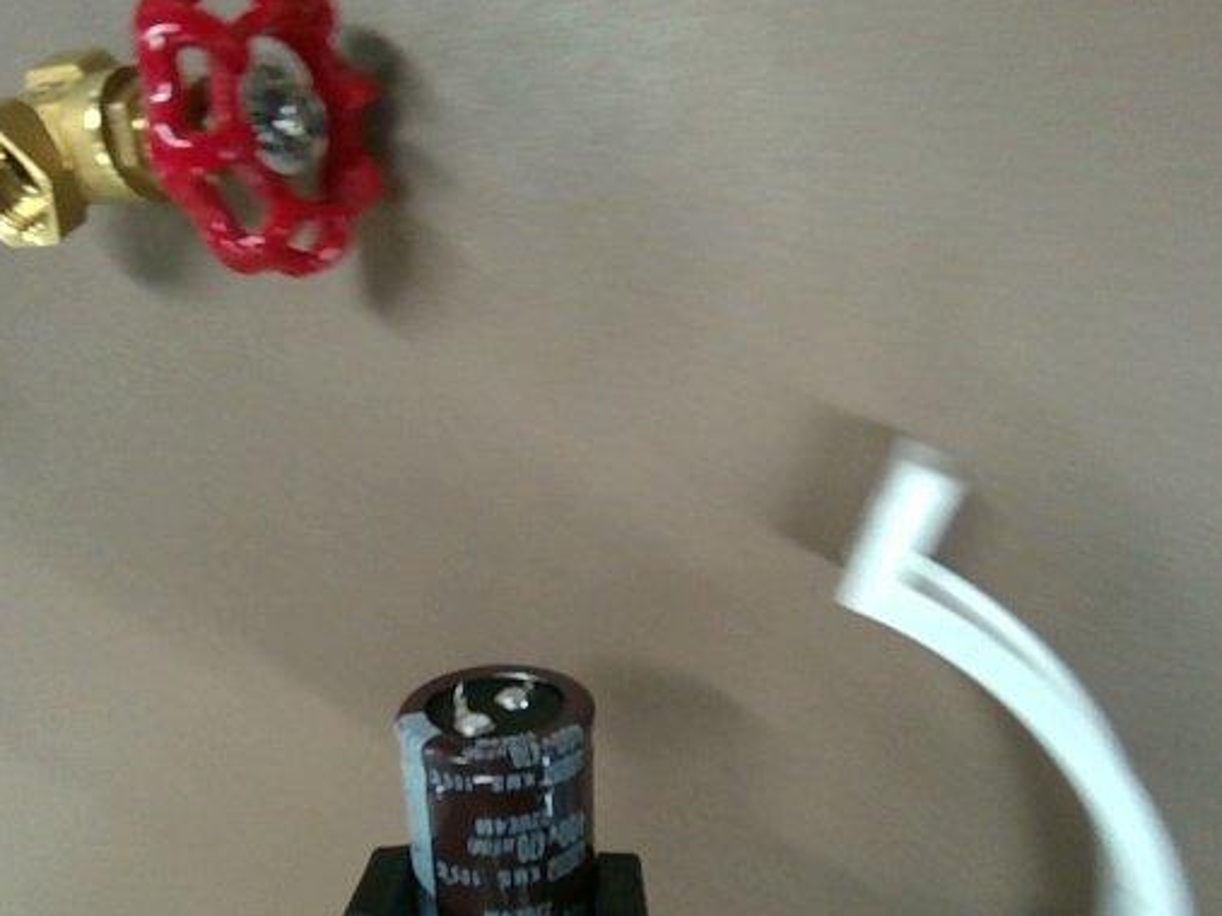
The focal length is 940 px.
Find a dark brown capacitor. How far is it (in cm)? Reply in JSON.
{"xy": [497, 803], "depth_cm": 13.1}
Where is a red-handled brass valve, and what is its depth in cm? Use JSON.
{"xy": [244, 131], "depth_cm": 13.8}
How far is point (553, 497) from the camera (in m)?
0.186
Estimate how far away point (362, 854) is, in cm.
22.7
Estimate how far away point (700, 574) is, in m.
0.182
